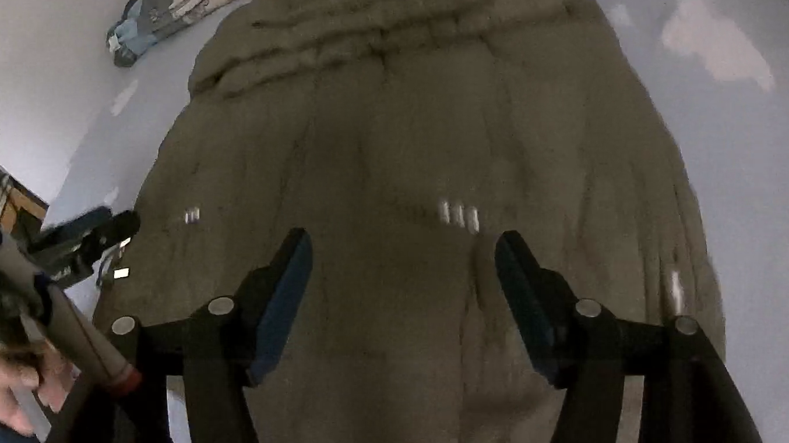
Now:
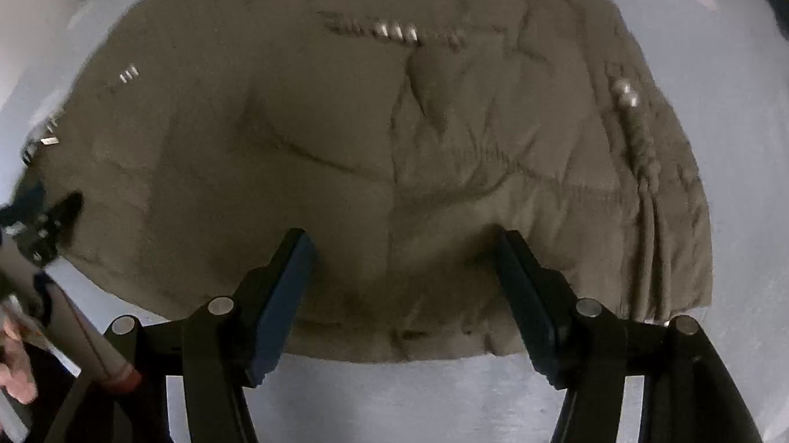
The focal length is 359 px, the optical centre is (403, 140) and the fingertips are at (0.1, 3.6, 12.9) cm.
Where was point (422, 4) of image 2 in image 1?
[479, 159]
